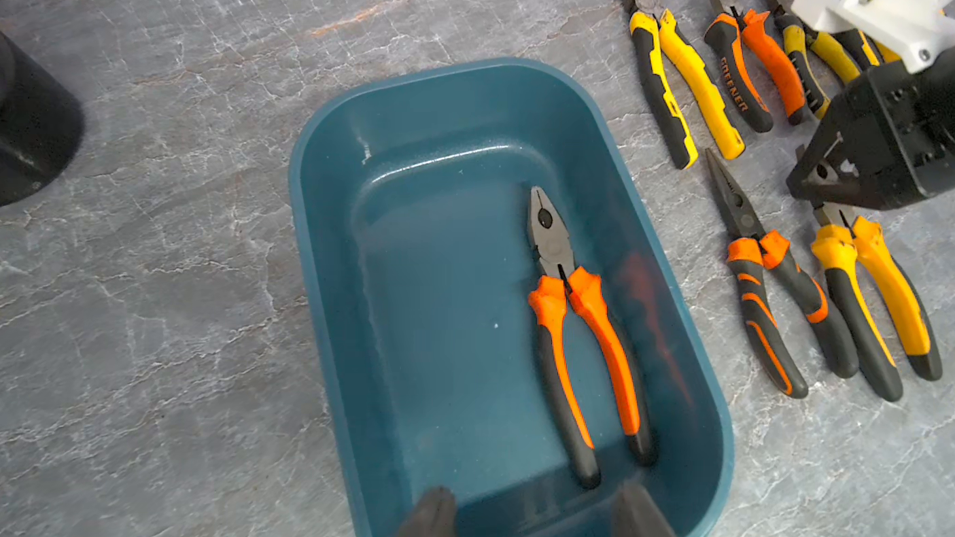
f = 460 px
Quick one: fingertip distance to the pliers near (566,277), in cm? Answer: Around 18.4 centimeters, I'd say.
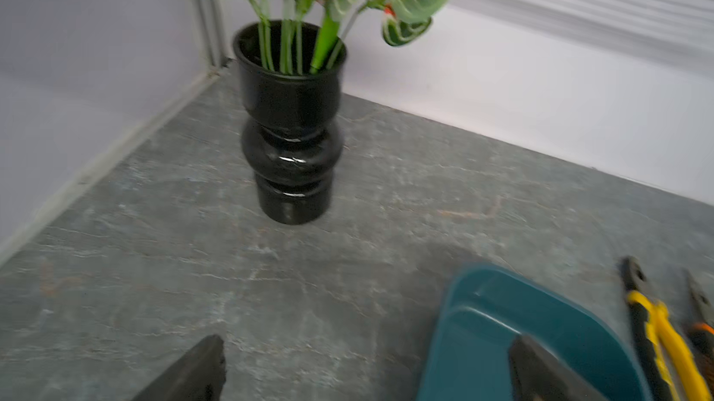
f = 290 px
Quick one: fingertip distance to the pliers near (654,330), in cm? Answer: Around 41.0 centimeters, I'd say.
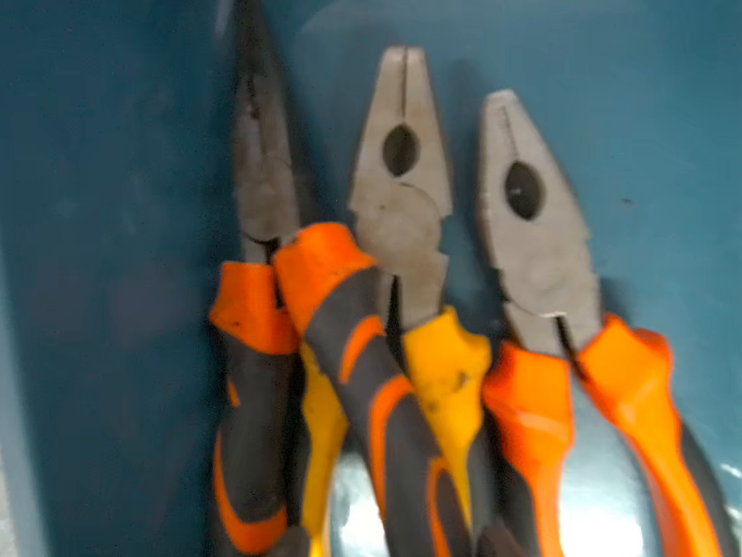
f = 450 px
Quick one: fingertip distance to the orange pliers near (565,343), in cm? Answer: Around 6.1 centimeters, I'd say.
